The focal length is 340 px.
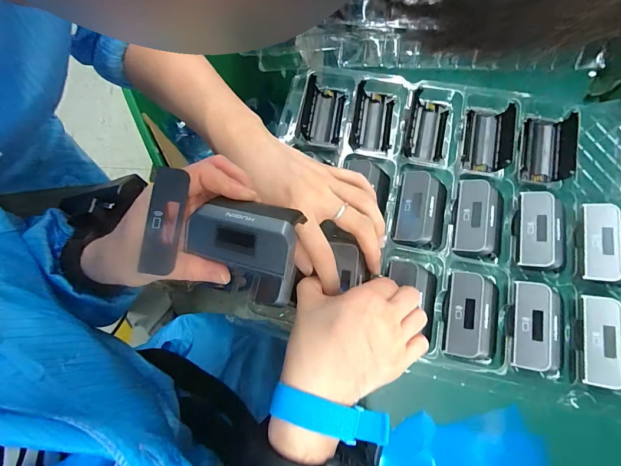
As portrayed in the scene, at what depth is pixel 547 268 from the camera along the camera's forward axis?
311 millimetres

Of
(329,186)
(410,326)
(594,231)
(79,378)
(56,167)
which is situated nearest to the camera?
(79,378)

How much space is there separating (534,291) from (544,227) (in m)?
0.06

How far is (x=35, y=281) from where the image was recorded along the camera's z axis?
24.7 cm

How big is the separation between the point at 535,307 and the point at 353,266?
0.536ft

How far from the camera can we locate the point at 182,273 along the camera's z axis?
0.22m

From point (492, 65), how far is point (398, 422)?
15.88 inches

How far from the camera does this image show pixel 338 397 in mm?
216

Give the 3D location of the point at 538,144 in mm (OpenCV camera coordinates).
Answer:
(241, -94, 363)

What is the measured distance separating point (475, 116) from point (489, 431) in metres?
0.31

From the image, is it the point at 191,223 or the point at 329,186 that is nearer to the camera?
the point at 191,223

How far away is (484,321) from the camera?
298 mm

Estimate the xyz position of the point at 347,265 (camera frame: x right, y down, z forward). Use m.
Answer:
(0.033, 0.029, 0.305)

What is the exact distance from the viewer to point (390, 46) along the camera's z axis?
40.2 centimetres

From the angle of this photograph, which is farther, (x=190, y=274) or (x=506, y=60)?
(x=506, y=60)

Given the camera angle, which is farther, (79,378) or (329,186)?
(329,186)

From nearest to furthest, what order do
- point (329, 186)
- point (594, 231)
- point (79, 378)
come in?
point (79, 378) < point (329, 186) < point (594, 231)

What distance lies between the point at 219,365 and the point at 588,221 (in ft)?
1.46

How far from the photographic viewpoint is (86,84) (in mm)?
1290

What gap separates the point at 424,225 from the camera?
0.33 m

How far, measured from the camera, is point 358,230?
11.25 inches

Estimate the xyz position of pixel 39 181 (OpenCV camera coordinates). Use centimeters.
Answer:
(-36.7, -6.9, 46.6)
